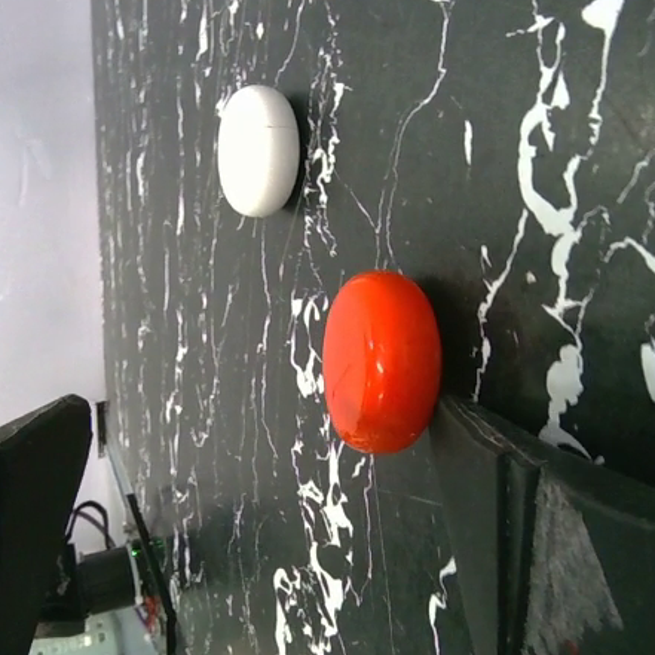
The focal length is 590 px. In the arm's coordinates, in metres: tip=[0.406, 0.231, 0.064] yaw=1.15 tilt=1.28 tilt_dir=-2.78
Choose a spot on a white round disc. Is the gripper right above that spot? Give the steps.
White round disc: at (259, 147)
Going straight down, the gripper lands at: (336, 397)
Gap right in the image ≈ -0.068 m
Gap up in the image ≈ 0.077 m
Image right, in the arm's axes = (cos(yaw), sin(yaw)) = (cos(1.15), sin(1.15)) = (0.408, 0.913)
Image up, in the arm's axes = (-sin(yaw), cos(yaw)) = (-0.913, 0.408)
Move = gap right × image right + gap up × image up = -0.068 × (0.408, 0.913) + 0.077 × (-0.913, 0.408) = (-0.098, -0.031) m
Goal = tip + move = (0.406, 0.231) + (-0.098, -0.031) = (0.308, 0.200) m
Length of the move = √((-0.098)² + (-0.031)²) = 0.103 m
Lined up (within 0.02 m)? 0.103 ≥ 0.02, so no
